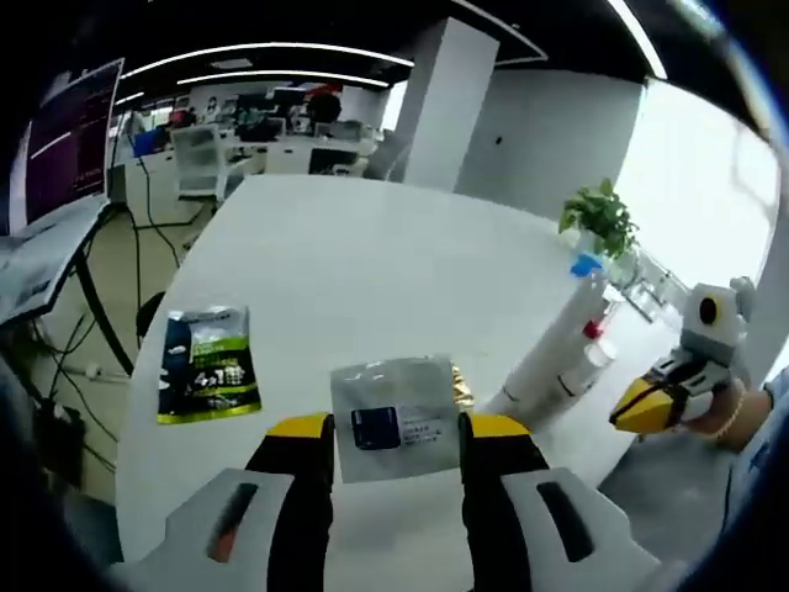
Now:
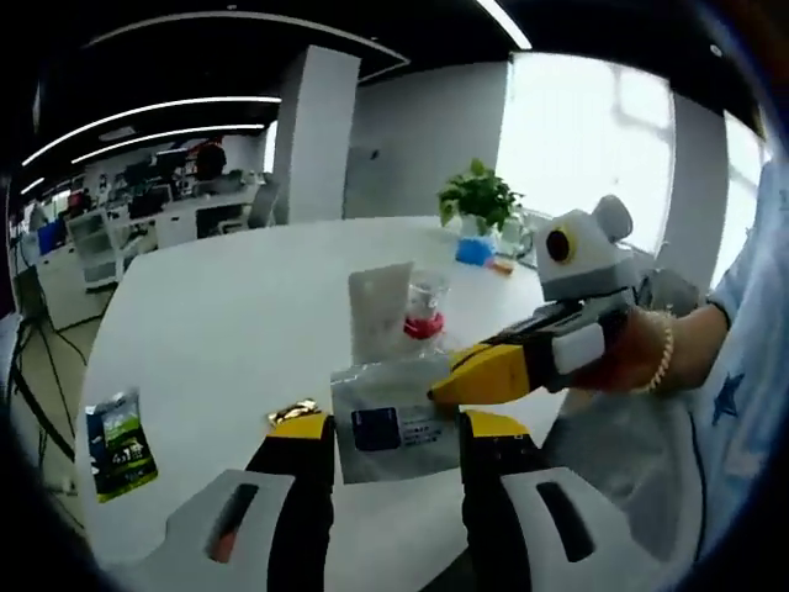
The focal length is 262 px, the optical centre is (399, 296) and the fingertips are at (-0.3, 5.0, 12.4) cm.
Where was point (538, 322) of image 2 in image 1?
[675, 368]
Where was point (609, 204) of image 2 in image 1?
[744, 288]
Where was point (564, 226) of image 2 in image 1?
[716, 298]
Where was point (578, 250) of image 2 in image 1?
[720, 321]
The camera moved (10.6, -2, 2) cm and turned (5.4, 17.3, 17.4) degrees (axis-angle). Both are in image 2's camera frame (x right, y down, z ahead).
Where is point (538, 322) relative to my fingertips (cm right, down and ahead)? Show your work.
Match in image 1: (675, 368)
Lens distortion: too large to triangulate
Estimated depth ≈ 15.9 cm
Right of the camera ≈ 9.4 cm
Down from the camera ≈ 1.8 cm
From the fingertips = (right, down, depth) − fingertips = (9.4, 1.8, 15.9) − (-0.3, 5.0, 12.4) = (9.7, -3.2, 3.5) cm
Between the fingers? no
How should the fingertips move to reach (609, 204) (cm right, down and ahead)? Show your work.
Match in image 1: (744, 288)
Lens distortion: too large to triangulate
Estimated depth ≈ 13.2 cm
Right of the camera ≈ 14.9 cm
Down from the camera ≈ -6.5 cm
From the fingertips = (right, down, depth) − fingertips = (14.9, -6.5, 13.2) − (-0.3, 5.0, 12.4) = (15.2, -11.5, 0.8) cm
Between the fingers? no
